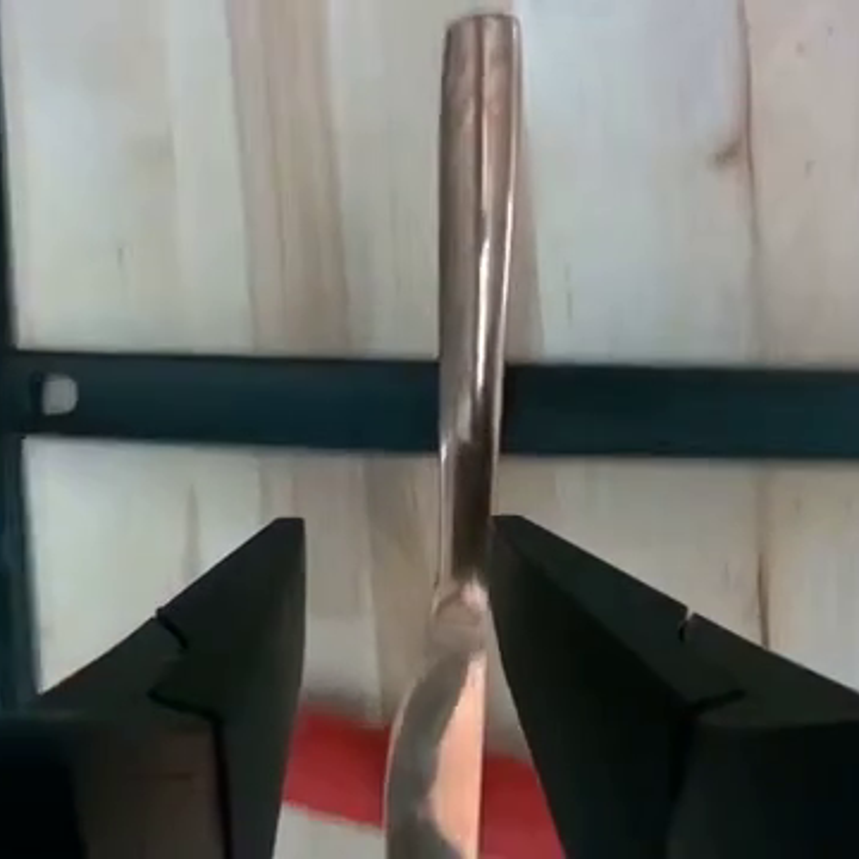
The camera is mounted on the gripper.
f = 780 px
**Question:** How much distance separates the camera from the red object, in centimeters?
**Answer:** 18.1cm

